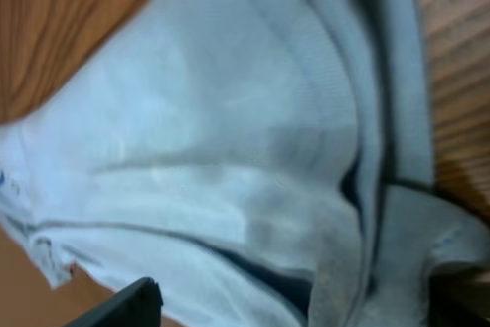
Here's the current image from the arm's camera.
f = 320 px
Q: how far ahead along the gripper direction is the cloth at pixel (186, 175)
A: The cloth at pixel (186, 175) is 40 millimetres ahead.
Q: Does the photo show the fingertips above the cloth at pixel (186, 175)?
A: No.
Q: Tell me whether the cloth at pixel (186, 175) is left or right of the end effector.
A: I'm going with left.
